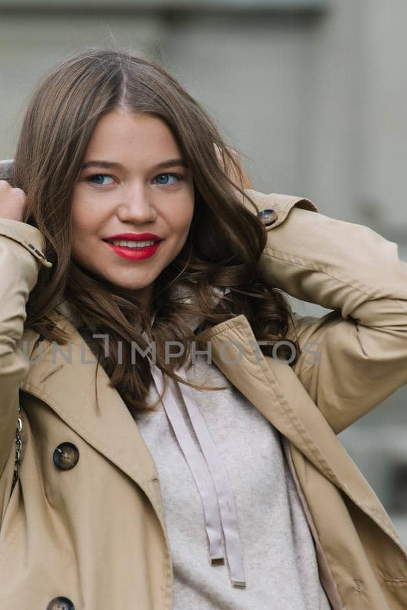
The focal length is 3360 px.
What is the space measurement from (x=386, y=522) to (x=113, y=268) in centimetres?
64

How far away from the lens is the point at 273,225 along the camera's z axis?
589 centimetres

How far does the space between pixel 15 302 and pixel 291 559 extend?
2.13 ft

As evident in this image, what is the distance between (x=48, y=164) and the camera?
5411 millimetres

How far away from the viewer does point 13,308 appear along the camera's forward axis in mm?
5080

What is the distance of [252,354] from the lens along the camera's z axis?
5.51m

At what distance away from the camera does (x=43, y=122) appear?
545cm

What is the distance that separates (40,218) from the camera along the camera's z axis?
5.46 meters

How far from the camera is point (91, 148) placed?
17.7 ft

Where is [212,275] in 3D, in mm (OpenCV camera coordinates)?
(15, -51, 5775)

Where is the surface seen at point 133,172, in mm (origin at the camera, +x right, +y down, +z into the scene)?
(-112, -214, 5417)

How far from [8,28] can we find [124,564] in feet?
29.9

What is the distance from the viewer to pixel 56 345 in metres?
5.38

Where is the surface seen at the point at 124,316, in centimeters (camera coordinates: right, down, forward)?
(-13, 2, 548)

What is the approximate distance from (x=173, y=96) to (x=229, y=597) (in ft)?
2.91

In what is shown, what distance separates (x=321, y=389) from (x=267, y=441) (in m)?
0.24

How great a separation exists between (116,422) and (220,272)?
0.64m

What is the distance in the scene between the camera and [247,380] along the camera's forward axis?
18.1 ft
